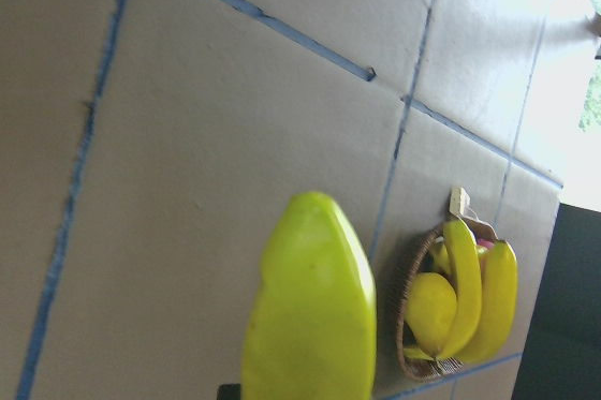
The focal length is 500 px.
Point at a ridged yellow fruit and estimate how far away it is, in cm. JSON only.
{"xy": [311, 335], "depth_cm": 12.0}
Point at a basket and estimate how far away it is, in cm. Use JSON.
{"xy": [421, 370], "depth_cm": 63.8}
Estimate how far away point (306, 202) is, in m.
0.143
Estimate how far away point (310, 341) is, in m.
0.119
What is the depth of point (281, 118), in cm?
45.4
